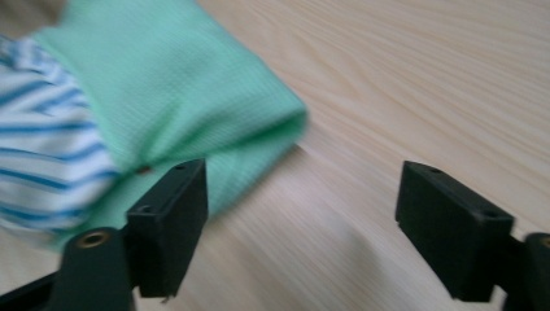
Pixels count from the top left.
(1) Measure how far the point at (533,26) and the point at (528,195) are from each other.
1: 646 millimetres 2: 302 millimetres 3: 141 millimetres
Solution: 3
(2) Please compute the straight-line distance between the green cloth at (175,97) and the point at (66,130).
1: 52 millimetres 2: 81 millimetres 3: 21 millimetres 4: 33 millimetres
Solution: 1
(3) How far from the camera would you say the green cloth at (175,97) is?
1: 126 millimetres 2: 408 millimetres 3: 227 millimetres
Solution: 1
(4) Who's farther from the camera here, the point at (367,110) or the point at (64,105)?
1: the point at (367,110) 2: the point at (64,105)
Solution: 1
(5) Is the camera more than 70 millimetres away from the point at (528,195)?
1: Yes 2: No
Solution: 1
